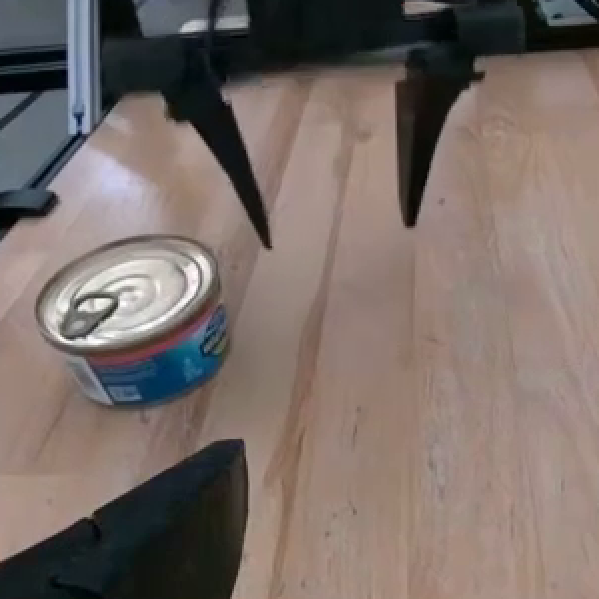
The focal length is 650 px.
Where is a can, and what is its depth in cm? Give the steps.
Location: (128, 310)
Endpoints: (46, 340), (221, 305)
Size in pixels = √((221 − 46)² + (340 − 305)²) = 178 px
Physical size ≈ 7.6 cm
Depth = focal length × physical size ÷ size in pixels = 650 × 7.6 ÷ 178 = 27.8 cm
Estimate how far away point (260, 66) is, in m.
0.281
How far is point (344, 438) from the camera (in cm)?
27.3
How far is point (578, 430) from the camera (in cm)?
26.5
